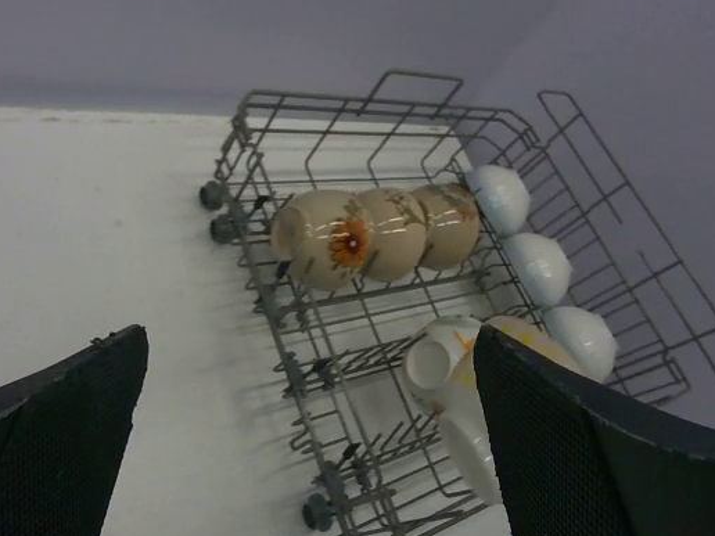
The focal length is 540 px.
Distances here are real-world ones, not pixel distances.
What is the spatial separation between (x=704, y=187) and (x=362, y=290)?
0.487 m

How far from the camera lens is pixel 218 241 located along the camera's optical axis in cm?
63.1

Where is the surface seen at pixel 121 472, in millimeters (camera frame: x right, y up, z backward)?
(-214, -185, -475)

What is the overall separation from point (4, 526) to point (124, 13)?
0.603 metres

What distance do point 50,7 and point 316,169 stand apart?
37.5 cm

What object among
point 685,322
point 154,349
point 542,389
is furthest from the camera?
point 685,322

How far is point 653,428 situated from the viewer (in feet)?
0.254

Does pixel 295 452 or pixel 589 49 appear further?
pixel 589 49

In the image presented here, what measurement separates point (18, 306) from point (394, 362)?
0.420 m

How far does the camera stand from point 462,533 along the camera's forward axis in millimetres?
623

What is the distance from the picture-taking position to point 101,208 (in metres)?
0.585

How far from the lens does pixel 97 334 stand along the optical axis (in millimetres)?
521

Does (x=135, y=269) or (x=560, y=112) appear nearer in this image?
(x=135, y=269)

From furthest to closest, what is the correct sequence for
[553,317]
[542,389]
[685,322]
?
[685,322]
[553,317]
[542,389]

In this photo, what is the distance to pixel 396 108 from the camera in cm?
91.5

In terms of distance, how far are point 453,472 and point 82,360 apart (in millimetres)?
605

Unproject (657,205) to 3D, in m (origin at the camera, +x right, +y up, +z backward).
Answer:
(0.434, 0.090, -0.797)

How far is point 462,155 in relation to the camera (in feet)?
3.237

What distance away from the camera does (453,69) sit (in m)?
0.899

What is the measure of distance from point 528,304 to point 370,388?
11.75 inches

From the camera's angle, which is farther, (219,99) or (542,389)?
(219,99)

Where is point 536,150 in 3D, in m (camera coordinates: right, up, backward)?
(0.304, 0.200, -0.930)

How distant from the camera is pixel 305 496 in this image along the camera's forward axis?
550 mm
